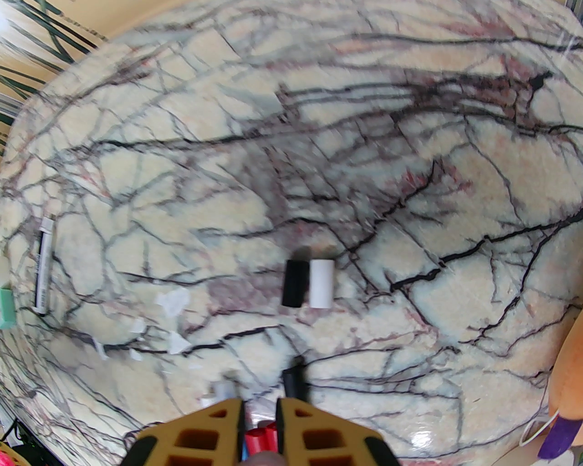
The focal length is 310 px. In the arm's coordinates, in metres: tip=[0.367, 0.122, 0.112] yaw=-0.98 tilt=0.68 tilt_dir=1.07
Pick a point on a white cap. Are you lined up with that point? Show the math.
White cap: pixel (321, 282)
Going straight down, the gripper lands at: (327, 326)
Offset right in the picture: about -0.002 m
Offset up in the picture: about 0.031 m
Picture right, in the arm's axes = (cos(yaw), sin(yaw)) = (cos(-0.98), sin(-0.98)) = (0.557, -0.830)
Picture up, in the arm's axes = (-sin(yaw), cos(yaw)) = (0.830, 0.557)
Move = offset right * picture right + offset up * picture up = -0.002 * (0.557, -0.830) + 0.031 * (0.830, 0.557) = (0.025, 0.019) m
Target = tip + move = (0.367, 0.122) + (0.025, 0.019) = (0.392, 0.141) m
Length of the move = sqrt(0.025^2 + 0.019^2) = 0.031 m
Lined up (within 0.02 m)? 0.031 >= 0.02, so no
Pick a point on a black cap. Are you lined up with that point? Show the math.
Black cap: pixel (294, 282)
Going straight down, the gripper lands at: (327, 326)
Offset right in the picture: about -0.020 m
Offset up in the picture: about 0.031 m
Picture right, in the arm's axes = (cos(yaw), sin(yaw)) = (cos(-0.98), sin(-0.98)) = (0.557, -0.830)
Picture up, in the arm's axes = (-sin(yaw), cos(yaw)) = (0.830, 0.557)
Move = offset right * picture right + offset up * picture up = -0.020 * (0.557, -0.830) + 0.031 * (0.830, 0.557) = (0.015, 0.034) m
Target = tip + move = (0.367, 0.122) + (0.015, 0.034) = (0.382, 0.156) m
Length of the move = sqrt(0.015^2 + 0.034^2) = 0.037 m
Lined up (within 0.02 m)? 0.037 >= 0.02, so no
